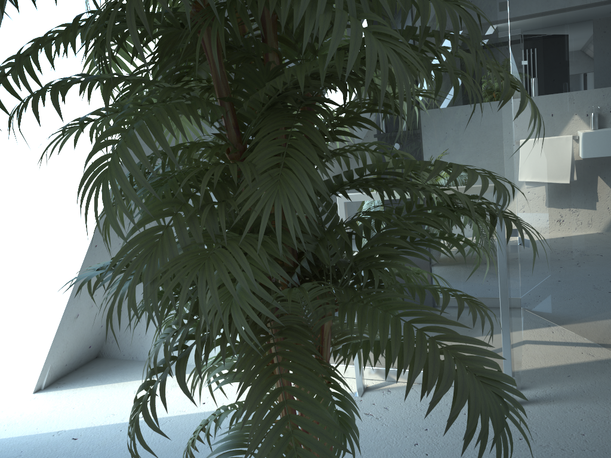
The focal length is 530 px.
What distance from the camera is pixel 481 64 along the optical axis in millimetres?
979

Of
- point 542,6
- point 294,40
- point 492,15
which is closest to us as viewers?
point 294,40

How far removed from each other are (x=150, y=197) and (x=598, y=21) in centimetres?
217

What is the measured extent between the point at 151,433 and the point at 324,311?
1500 mm

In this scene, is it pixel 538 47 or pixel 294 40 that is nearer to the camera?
pixel 294 40

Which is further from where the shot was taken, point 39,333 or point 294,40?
point 39,333

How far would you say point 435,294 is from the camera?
3.15 feet

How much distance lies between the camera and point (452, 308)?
2.18m

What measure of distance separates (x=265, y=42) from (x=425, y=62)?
0.31 metres

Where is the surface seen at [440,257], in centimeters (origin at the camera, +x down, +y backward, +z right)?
(12, -216, 55)

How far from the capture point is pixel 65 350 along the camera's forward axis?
8.77ft

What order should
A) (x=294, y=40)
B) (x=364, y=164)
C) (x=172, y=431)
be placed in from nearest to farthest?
(x=294, y=40) → (x=364, y=164) → (x=172, y=431)

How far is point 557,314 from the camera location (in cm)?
273

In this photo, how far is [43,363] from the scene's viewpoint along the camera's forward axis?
101 inches

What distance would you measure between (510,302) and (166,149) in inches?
67.4

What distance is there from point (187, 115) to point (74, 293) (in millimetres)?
1927

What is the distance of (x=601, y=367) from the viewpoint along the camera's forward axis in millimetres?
2258

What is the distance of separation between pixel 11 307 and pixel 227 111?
2.16 m

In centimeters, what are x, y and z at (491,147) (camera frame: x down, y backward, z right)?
(-31, -199, 70)

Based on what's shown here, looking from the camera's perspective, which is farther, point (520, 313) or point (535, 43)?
point (520, 313)

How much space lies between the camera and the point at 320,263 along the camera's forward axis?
1.05 m

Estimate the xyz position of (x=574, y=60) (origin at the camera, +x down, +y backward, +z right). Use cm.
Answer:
(-75, -235, 120)

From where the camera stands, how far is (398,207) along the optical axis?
1068mm
